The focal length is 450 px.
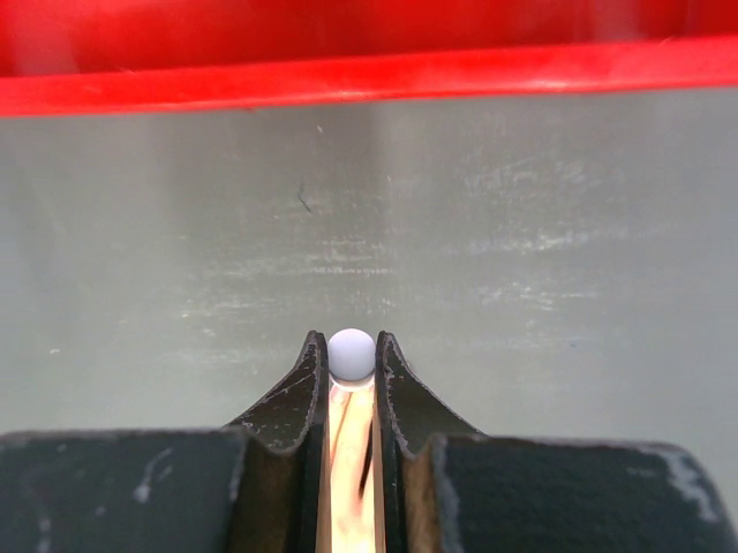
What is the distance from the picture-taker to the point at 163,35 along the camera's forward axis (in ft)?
0.75

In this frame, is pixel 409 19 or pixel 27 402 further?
pixel 27 402

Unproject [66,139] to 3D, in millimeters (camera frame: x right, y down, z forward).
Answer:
(-172, -80, 254)

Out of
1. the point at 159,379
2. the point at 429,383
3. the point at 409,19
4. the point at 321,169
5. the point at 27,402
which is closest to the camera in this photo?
the point at 409,19

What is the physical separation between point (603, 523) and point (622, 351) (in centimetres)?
24.3

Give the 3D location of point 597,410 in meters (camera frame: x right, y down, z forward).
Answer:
(0.128, 0.073, 0.251)

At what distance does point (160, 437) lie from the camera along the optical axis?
0.03 m

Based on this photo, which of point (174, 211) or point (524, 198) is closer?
point (524, 198)

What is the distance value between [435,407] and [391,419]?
0.036 ft

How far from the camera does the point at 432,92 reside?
14.6cm

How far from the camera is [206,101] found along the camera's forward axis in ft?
0.52

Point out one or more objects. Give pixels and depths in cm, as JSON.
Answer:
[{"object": "brush cap", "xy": [352, 354], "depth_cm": 12.3}]

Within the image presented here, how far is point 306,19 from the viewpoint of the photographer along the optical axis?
217 millimetres

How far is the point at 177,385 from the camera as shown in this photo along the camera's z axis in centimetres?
28.7

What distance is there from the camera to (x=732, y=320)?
0.749 feet

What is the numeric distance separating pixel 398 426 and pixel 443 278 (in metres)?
0.17

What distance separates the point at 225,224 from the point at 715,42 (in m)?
0.22

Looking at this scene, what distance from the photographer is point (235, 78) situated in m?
0.15
